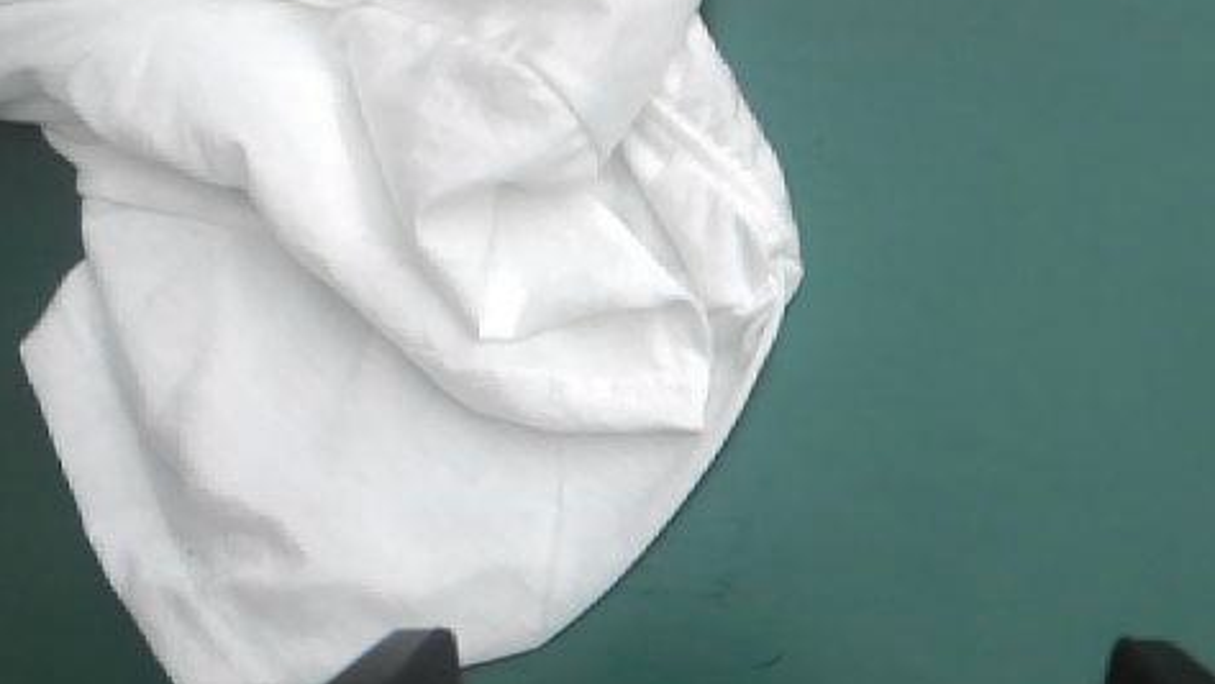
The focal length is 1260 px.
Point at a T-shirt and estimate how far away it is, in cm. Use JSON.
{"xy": [385, 244], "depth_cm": 34.5}
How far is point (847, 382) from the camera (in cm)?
36.5
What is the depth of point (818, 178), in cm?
37.9
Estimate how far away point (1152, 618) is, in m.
0.357
